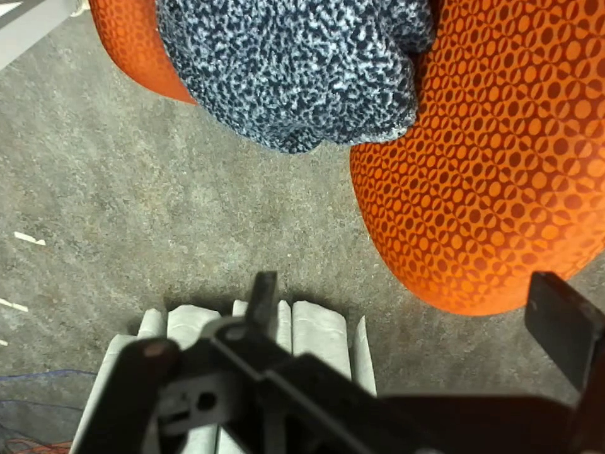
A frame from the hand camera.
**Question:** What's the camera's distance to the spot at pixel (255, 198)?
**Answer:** 1.56 metres

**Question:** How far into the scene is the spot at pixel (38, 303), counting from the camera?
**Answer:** 1.89 metres

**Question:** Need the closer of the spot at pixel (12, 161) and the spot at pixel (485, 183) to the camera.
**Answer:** the spot at pixel (485, 183)

